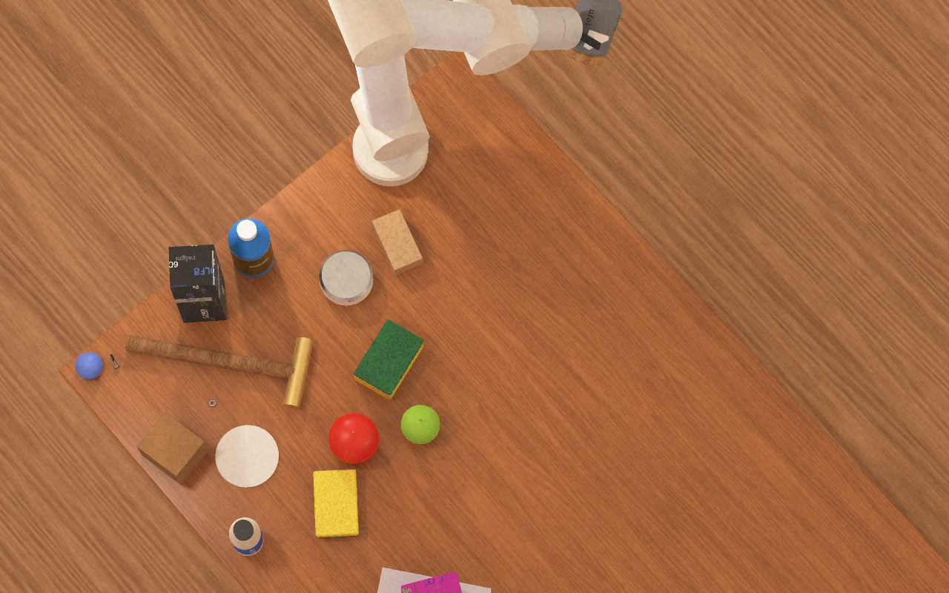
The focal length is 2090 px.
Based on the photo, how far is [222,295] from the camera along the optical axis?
3262mm

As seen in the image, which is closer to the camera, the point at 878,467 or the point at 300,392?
the point at 300,392

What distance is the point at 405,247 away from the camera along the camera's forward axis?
3320mm

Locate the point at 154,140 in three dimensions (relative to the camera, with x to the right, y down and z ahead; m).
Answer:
(-0.623, -0.304, 4.058)

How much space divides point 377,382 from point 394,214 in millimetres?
279

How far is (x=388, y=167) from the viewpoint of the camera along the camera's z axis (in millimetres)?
3351

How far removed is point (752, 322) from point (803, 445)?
0.737 m

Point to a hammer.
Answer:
(236, 362)

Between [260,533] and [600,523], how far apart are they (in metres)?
0.528

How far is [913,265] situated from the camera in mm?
4042

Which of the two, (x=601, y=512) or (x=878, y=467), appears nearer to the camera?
(x=601, y=512)

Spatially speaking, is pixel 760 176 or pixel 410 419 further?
pixel 760 176

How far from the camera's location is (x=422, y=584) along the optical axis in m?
2.985

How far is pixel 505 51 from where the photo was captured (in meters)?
3.009

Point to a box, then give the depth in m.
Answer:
(397, 242), 3.322 m

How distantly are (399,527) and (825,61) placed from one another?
1480 millimetres

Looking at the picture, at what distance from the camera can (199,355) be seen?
3.267m

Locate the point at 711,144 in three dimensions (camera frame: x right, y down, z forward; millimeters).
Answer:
(465, -299, 4095)

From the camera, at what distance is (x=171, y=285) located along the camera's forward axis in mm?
3111
